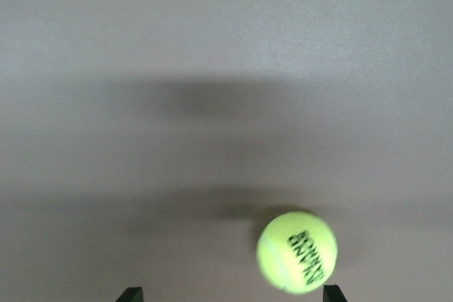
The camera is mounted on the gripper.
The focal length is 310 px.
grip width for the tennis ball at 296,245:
6.5 centimeters.
